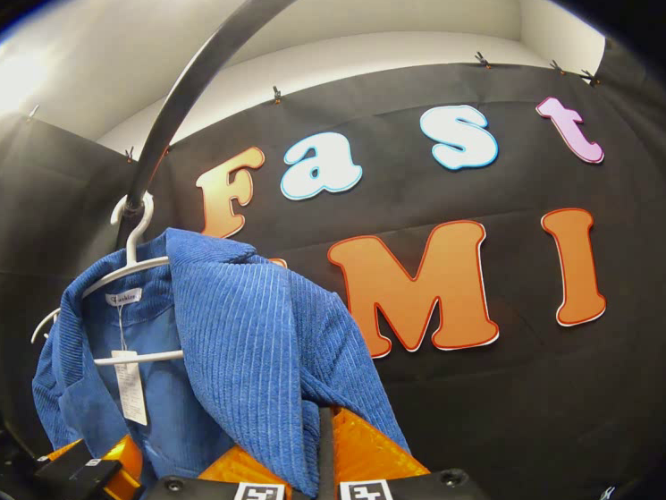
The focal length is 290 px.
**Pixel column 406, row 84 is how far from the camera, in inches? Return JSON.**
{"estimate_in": 31.4}

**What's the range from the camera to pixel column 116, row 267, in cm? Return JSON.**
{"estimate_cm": 25.5}

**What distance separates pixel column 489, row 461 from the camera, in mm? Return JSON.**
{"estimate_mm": 455}

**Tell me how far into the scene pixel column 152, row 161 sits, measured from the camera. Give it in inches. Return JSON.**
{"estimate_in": 7.5}

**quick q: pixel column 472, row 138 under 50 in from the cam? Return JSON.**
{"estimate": true}

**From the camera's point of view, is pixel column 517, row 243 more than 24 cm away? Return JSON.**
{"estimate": true}

